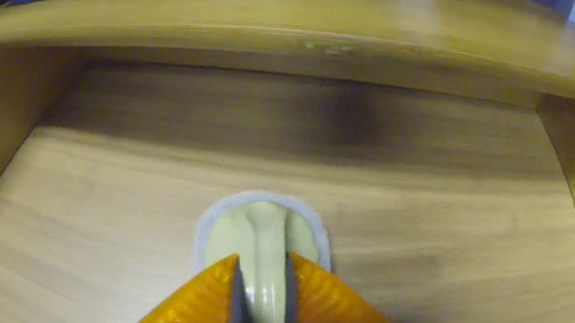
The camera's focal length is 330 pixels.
- Along the viewing direction, how far away is the point at column 199, row 205? (Unit: m) Number only.
= 0.21
- how far away is the point at column 247, row 45 from the camera in this shot
(Unit: m) Number only.
= 0.13
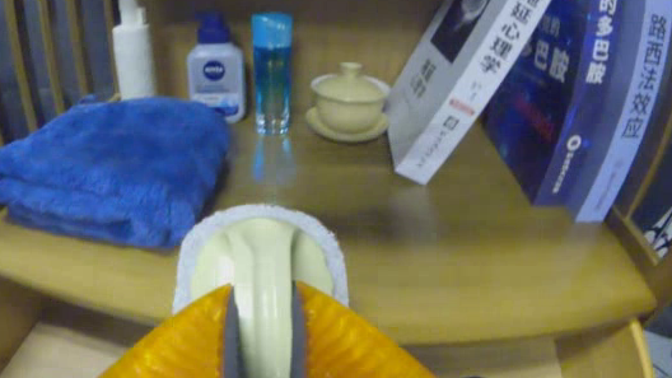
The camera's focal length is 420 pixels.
- Along the viewing direction, how far away is the point at column 162, row 234? (Unit: m) Number only.
= 0.25
- how far away is the point at column 469, row 281 from the camera in this shot
(Unit: m) Number only.
= 0.27
